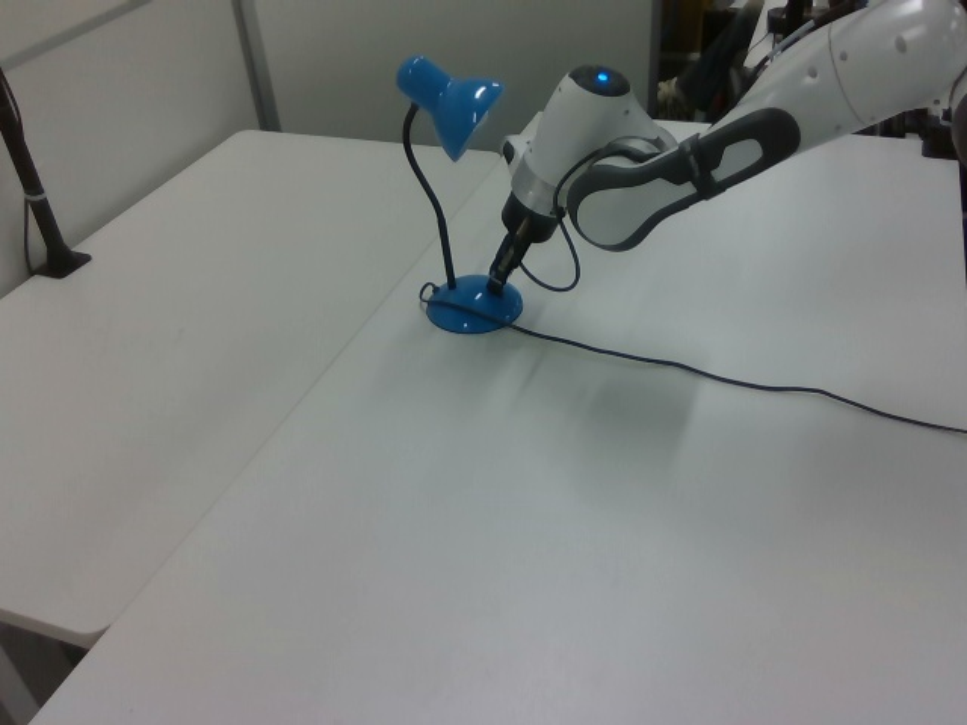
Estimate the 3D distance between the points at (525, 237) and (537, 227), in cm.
2.4
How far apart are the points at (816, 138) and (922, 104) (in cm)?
10.1
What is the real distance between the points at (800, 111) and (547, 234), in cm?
37.3
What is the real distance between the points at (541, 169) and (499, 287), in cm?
23.4
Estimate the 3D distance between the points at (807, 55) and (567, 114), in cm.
26.5
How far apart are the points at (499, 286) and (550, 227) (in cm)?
14.6
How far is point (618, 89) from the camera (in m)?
1.038
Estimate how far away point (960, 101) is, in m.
0.853
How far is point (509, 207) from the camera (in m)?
1.181
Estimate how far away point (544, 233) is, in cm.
118.6
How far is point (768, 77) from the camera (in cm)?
93.0
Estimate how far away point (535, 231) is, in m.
1.179
